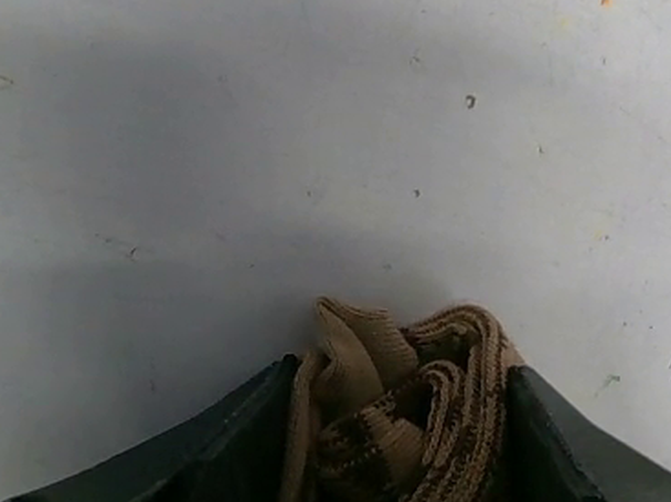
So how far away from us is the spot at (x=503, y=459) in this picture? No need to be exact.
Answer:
Around 5 inches.
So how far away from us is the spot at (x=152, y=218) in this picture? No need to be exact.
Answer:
Around 5 inches.
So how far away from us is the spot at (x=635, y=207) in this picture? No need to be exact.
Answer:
Around 7 inches.
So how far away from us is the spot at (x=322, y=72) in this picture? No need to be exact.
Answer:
Around 5 inches.
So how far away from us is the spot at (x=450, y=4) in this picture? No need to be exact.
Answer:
Around 6 inches.
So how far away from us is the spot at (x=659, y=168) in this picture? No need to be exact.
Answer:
Around 7 inches.
